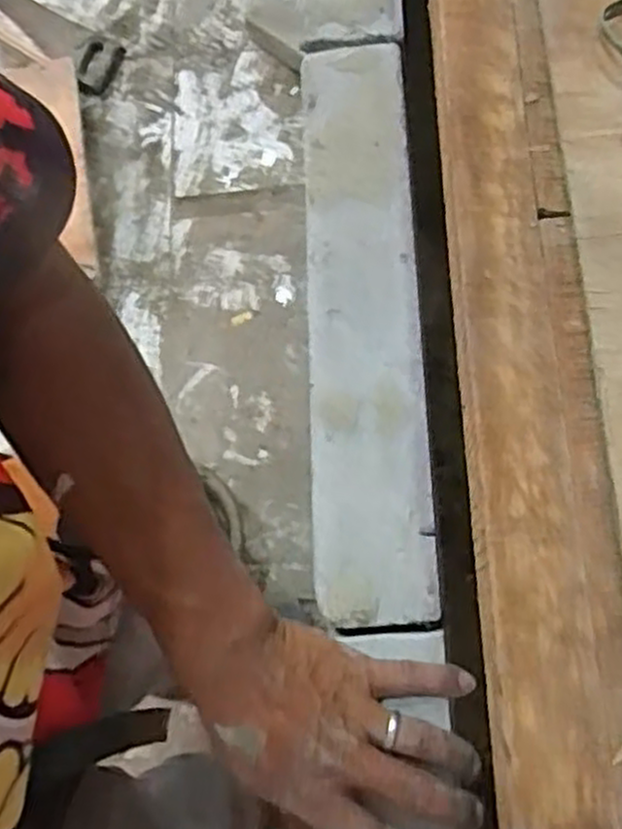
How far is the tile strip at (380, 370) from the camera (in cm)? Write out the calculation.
Opposite edges: (340, 47), (381, 627)
True size ≈ 38.6 cm
Size in the image = √((381 − 340)² + (627 − 47)²) = 581 px
Focal length ≈ 770 px
Depth = focal length × true size / size in the image = 770 × 38.6 / 581 = 51.2 cm
